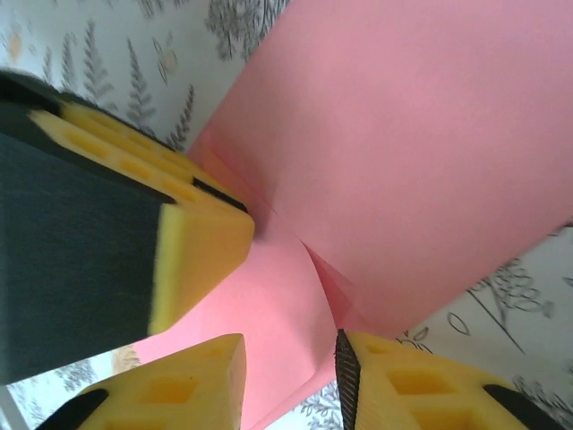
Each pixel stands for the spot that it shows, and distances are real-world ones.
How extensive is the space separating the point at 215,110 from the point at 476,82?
8.4cm

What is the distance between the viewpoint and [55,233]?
0.07 meters

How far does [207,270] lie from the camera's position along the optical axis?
93mm

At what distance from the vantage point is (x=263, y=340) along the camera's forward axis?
123 millimetres

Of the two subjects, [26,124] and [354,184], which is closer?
[26,124]

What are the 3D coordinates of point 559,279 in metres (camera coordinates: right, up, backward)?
(0.062, -0.015, -0.080)

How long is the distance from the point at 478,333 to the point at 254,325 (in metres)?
0.07

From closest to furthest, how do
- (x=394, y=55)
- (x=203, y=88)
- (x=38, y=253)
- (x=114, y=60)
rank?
(x=38, y=253) → (x=394, y=55) → (x=203, y=88) → (x=114, y=60)

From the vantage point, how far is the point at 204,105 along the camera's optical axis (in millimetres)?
128

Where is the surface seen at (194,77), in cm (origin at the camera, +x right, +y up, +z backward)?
(-3.5, 5.1, -13.0)

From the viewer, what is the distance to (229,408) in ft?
0.24

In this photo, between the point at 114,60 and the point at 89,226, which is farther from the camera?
the point at 114,60

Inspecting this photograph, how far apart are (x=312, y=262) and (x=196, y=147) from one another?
62mm

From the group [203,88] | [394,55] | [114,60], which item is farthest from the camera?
[114,60]

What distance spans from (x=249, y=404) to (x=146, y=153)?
9.5 cm

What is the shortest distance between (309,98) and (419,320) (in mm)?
72

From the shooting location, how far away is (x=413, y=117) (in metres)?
0.09

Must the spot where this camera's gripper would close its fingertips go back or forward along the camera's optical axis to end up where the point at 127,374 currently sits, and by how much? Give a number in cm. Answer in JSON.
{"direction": "back", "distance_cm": 2.5}

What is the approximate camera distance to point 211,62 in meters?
0.12

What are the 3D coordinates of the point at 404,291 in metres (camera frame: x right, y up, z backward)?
(0.032, -0.021, -0.097)

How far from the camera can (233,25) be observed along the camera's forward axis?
119 millimetres

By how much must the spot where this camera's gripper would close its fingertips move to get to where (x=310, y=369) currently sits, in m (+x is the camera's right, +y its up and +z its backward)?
(0.006, -0.015, -0.021)

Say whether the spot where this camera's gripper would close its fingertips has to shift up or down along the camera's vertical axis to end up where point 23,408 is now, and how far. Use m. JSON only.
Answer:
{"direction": "down", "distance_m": 0.087}

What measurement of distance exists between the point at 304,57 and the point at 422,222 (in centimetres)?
6.1

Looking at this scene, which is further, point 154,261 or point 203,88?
point 203,88

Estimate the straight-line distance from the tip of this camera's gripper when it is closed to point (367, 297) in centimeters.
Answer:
2.6

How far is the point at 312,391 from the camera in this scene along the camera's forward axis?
114mm
